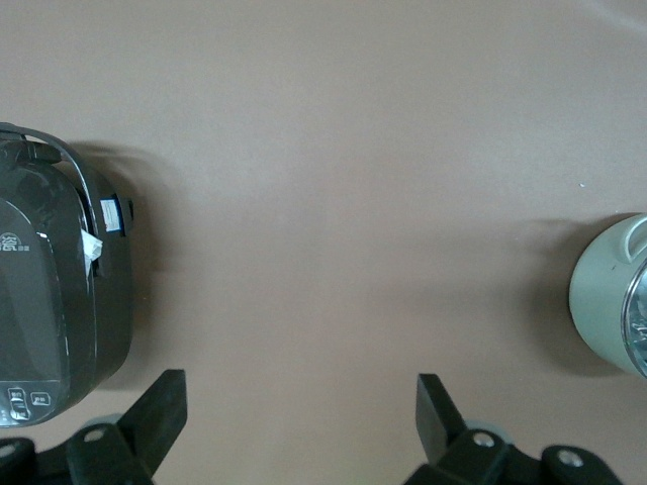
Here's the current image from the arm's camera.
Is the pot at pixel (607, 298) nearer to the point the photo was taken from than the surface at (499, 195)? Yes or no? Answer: yes
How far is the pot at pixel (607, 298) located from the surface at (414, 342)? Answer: 276 mm
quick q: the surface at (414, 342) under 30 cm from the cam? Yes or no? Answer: no
